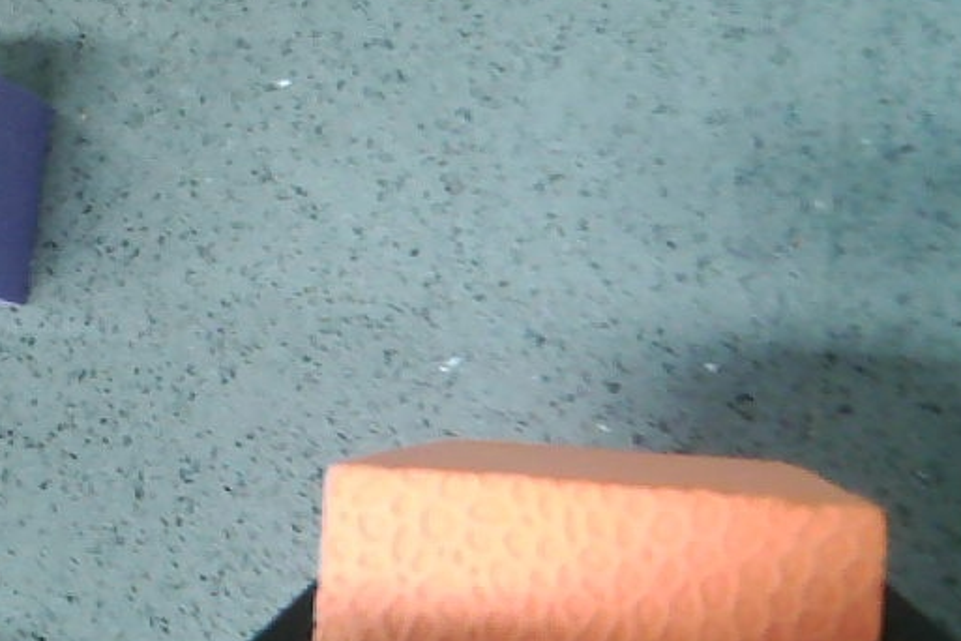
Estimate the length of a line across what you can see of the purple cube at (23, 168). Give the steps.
Physical size ≈ 6.0 cm
Edges: (23, 90), (23, 302)
Size in pixels = 302 − 90 = 212 px
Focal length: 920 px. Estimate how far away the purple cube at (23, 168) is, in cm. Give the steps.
Depth = focal length × physical size ÷ size in pixels = 920 × 6.0 ÷ 212 = 26.0 cm
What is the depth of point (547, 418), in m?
0.234
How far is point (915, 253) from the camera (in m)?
0.223
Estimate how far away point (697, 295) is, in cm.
23.2
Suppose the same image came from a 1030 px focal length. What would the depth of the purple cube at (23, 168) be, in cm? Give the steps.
Depth = focal length × physical size ÷ size in pixels = 1030 × 6.0 ÷ 212 = 29.2 cm
